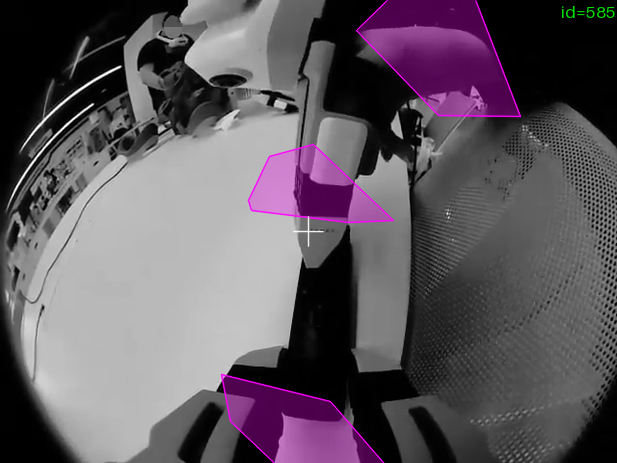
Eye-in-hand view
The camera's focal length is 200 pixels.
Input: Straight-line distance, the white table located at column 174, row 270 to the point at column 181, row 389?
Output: Approximately 11.2cm.
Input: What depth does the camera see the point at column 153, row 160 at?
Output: Close to 34.9cm.
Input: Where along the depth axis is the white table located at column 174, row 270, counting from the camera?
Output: 16.2cm.
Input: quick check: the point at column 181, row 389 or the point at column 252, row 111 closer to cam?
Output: The point at column 181, row 389 is in front.
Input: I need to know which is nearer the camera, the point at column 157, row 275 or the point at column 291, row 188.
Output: That would be the point at column 157, row 275.
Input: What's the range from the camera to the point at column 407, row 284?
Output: 15.6cm.
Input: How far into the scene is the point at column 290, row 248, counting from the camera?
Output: Its depth is about 17.9cm.
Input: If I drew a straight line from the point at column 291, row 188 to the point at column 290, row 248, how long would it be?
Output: 9.0cm or so.
